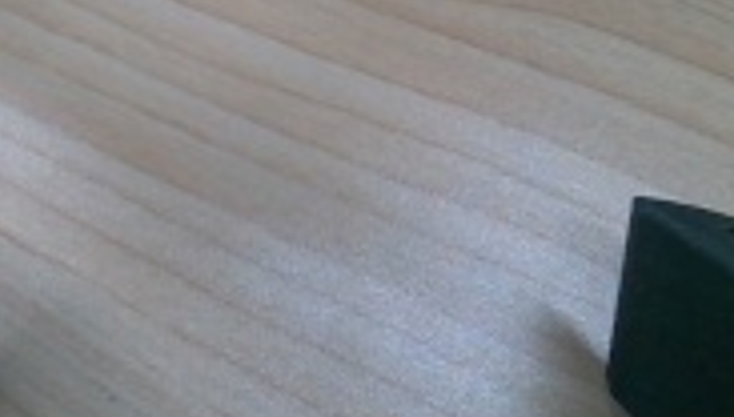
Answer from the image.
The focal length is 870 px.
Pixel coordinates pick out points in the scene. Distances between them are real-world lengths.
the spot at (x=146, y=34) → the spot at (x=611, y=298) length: 0.076m
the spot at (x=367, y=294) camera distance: 0.117m
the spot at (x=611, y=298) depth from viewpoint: 0.123m
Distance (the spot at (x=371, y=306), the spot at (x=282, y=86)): 0.036m
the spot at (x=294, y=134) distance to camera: 0.126m
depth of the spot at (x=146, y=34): 0.130m
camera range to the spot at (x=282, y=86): 0.130m
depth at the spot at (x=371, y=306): 0.116m
